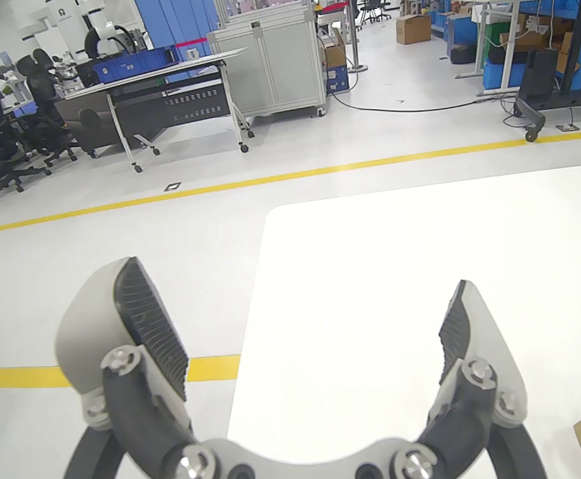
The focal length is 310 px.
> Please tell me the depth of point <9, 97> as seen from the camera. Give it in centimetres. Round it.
Point <9, 97> sits about 389 cm away.
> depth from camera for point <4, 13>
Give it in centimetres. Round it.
505 cm from the camera.
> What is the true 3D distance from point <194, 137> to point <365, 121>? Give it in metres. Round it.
Around 1.82 m, point to point.
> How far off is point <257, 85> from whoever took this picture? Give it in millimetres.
It's 3090 mm away.
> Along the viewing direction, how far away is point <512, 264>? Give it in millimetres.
The camera is 336 mm from point <512, 264>.
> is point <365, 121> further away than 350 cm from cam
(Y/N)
N
